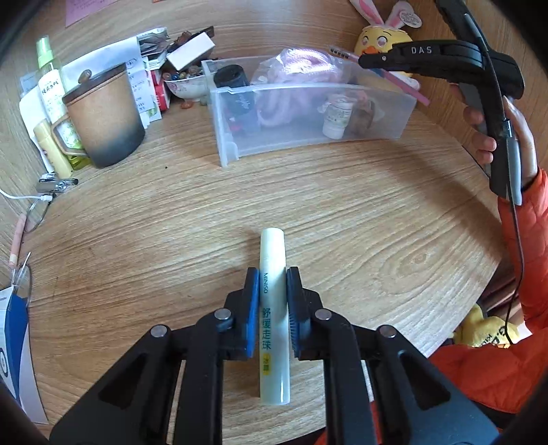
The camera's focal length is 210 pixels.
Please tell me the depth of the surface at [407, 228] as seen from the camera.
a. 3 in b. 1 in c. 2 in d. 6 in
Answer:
d. 6 in
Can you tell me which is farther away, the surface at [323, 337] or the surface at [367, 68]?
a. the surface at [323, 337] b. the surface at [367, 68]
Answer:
b. the surface at [367, 68]
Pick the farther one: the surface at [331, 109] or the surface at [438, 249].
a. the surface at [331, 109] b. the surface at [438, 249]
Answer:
a. the surface at [331, 109]
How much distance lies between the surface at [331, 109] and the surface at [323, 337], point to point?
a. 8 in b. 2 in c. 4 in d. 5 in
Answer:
a. 8 in
